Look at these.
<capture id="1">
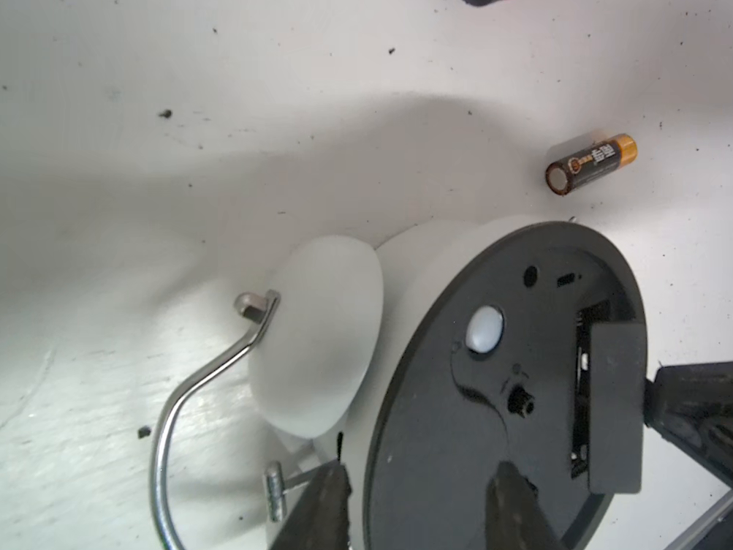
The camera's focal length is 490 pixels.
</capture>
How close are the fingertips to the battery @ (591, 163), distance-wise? 15.5 centimetres.
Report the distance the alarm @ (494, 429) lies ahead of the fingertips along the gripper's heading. 3.1 centimetres.
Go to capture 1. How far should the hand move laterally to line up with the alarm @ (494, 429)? 2.0 centimetres to the right.
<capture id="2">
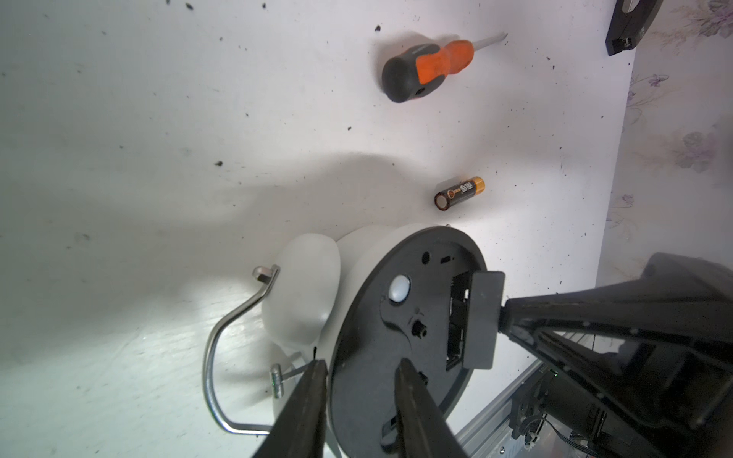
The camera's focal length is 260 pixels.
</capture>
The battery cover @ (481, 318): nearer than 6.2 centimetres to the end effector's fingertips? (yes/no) No.
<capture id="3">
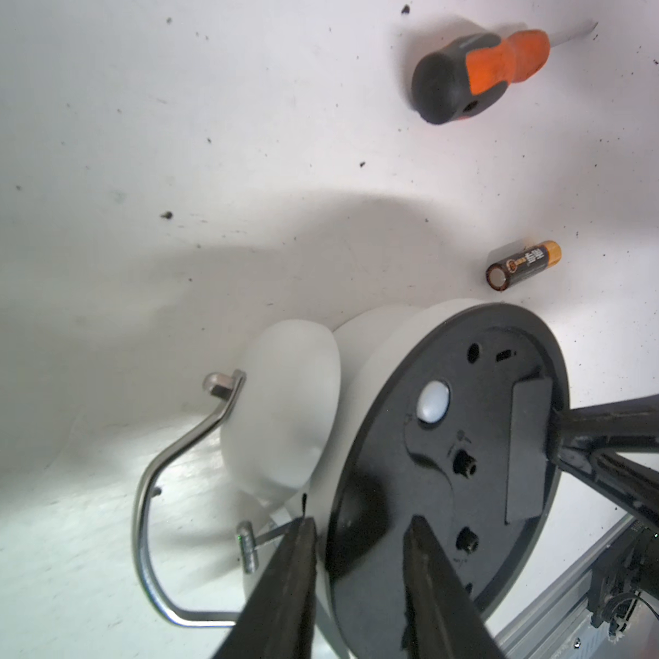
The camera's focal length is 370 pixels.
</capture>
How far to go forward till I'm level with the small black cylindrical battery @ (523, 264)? 12.0 centimetres.
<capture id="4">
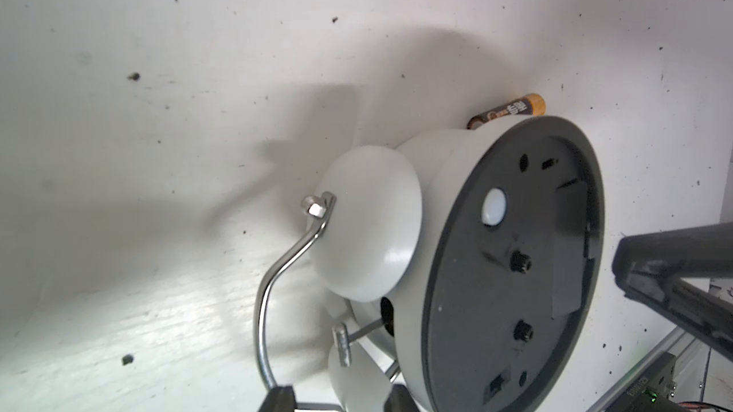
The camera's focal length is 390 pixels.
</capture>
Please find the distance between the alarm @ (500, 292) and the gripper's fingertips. 7.4 centimetres.
